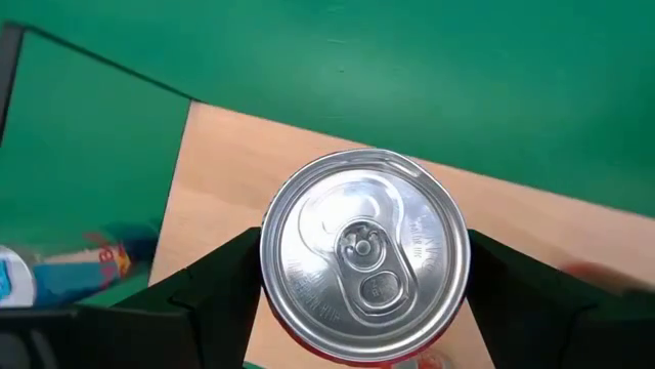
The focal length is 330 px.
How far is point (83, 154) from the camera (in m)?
0.340
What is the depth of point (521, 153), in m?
0.264
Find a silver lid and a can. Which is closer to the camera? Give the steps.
Silver lid: pixel (16, 277), depth ≈ 19.4 cm
Can: pixel (364, 247), depth ≈ 8.6 cm
Depths: 8.6 < 19.4
Closer to the camera: can
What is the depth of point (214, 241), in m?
0.276
